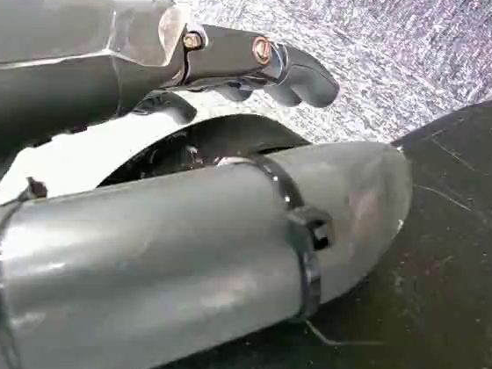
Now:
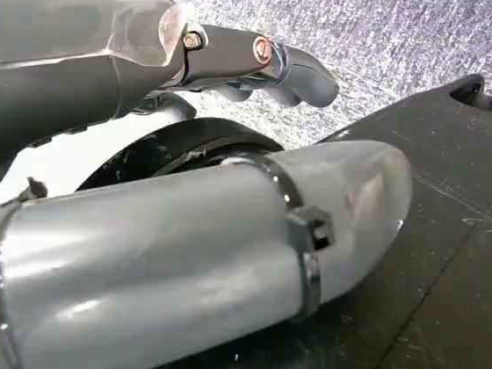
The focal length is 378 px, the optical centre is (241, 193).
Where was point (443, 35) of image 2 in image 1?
[490, 26]
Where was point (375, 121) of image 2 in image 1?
[430, 137]
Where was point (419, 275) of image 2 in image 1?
[483, 348]
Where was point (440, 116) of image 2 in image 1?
out of view
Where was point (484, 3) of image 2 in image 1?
out of view
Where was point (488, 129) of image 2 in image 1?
out of view
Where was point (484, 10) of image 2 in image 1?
out of view
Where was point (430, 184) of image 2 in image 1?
out of view
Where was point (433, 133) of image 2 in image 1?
out of view
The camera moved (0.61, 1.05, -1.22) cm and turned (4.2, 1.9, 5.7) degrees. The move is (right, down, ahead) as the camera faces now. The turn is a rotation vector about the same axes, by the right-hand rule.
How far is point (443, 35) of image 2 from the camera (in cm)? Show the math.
In image 1: (490, 26)
Lens distortion: small
Without the rotation = (490, 26) rotated by (-4.2, -1.9, -5.7) degrees = (450, 39)
Shift in x = 450 - 443 = 7 px, too small to triangulate
Depth by eye ≈ 64.1 cm
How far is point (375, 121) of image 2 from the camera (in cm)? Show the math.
In image 1: (430, 137)
Lens distortion: small
Without the rotation = (430, 137) rotated by (-4.2, -1.9, -5.7) degrees = (408, 148)
Shift in x = 408 - 375 = 33 px
Pixels from centre = 408 - 241 = 167 px
Depth = (focal length * move right - pixels from centre * move ahead) / shift = (378 * 0.61 - 167 * (-1.22)) / 33 = (230.58 - (-203.74)) / 33 = 434.32 / 33 = 13.2 cm
